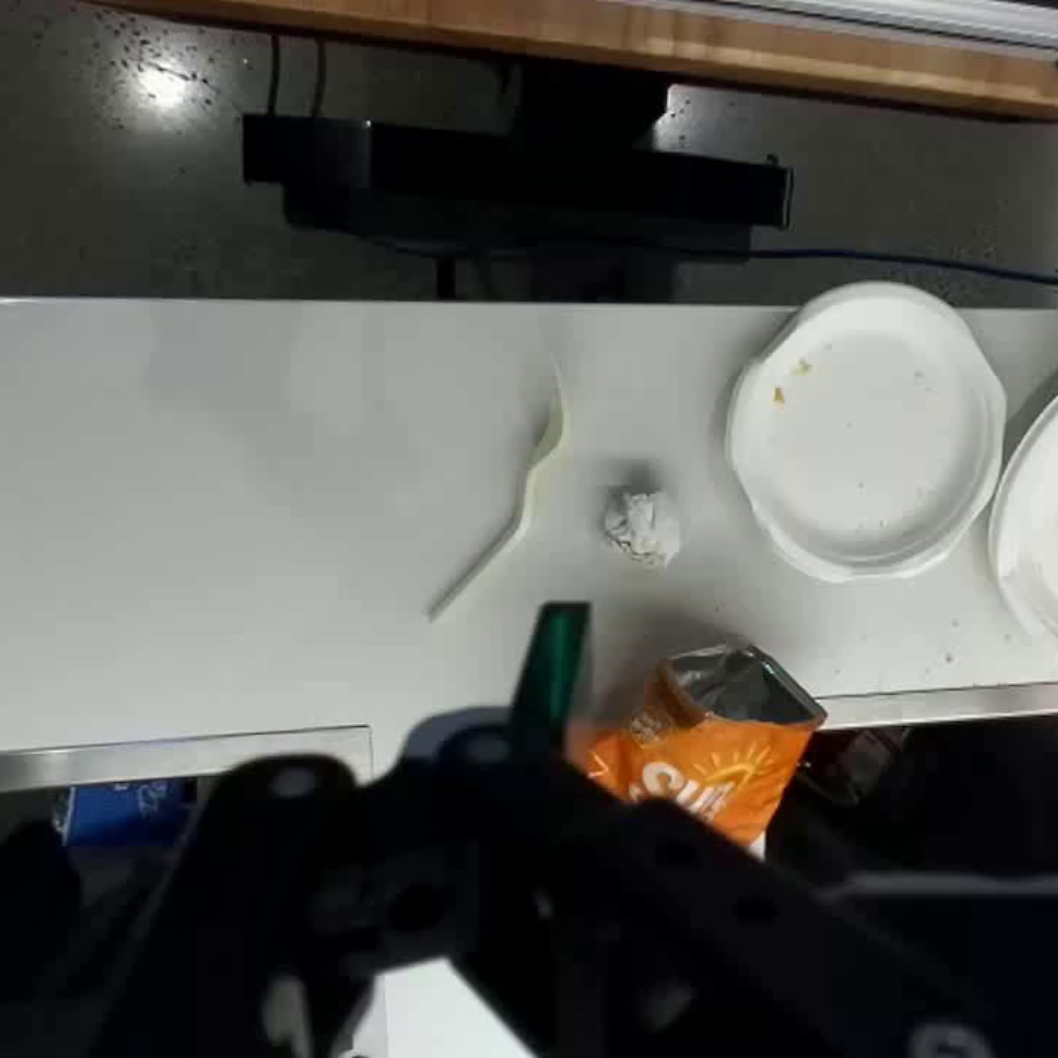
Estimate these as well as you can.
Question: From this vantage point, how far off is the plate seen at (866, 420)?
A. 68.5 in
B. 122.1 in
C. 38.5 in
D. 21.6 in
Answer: D.

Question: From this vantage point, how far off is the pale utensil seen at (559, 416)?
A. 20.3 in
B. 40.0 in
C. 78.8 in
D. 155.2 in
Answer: A.

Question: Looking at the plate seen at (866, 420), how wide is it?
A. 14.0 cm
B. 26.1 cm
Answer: A.

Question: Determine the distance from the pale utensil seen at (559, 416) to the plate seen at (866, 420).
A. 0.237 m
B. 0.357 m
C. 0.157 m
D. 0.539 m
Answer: C.

